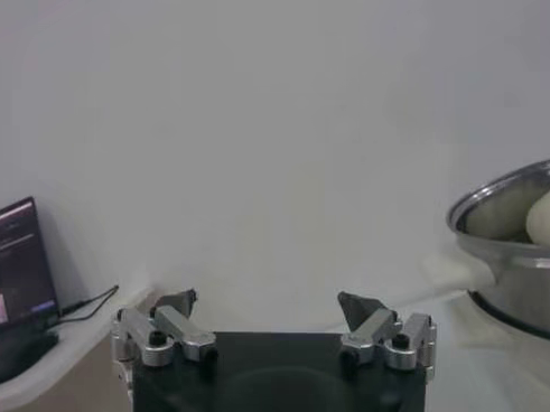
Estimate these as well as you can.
If I'm looking through this camera, how far away is the spot at (333, 112)?
Answer:
65.5 cm
Compute the depth of the spot at (14, 188) in camera coordinates.
Answer:
74.0 cm
What is the distance between the spot at (14, 188) and the spot at (333, 112), measured point to point?
Answer:
66.9 cm
The spot at (357, 20) is less than 200 cm from camera, true?
Answer:
Yes
In the actual world, the spot at (10, 109) is how far from the spot at (357, 20)?
Answer:
69.3 cm
Work out how far the spot at (446, 168) is from the camera's viewpoint.
Answer:
64.9 cm
Tell me how far into the scene the spot at (10, 109) sits, measured from the camera.
Answer:
71.5 cm
